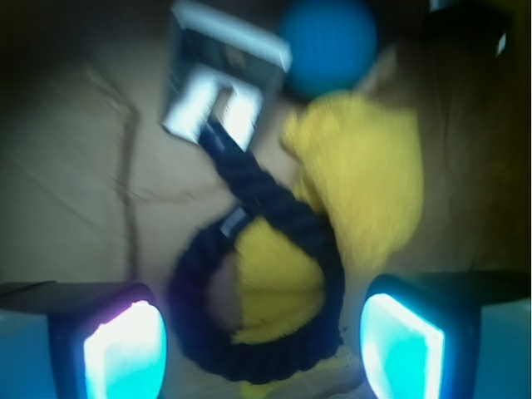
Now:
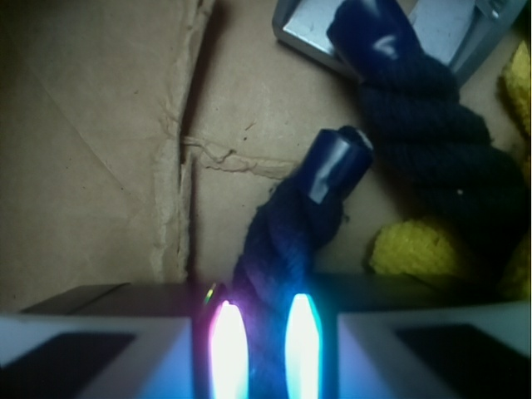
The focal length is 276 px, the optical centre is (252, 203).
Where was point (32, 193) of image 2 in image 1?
[24, 234]
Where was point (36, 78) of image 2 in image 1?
[15, 160]
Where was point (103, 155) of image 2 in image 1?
[73, 205]
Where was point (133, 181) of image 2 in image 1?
[95, 217]
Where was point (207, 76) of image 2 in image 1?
[130, 153]
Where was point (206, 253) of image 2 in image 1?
[144, 250]
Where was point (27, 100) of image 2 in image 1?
[10, 175]
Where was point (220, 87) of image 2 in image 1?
[139, 159]
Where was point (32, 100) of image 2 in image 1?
[14, 174]
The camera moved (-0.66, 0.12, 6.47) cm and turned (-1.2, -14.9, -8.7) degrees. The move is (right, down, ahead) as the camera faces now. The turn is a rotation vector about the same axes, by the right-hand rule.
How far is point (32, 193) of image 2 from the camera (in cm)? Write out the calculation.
Same point in image 1: (24, 234)
Lens distortion: too large to triangulate
Depth by eye ≈ 7.7 cm
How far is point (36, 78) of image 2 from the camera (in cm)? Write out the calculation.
Same point in image 1: (15, 160)
Lens distortion: too large to triangulate
Depth by eye ≈ 7.6 cm
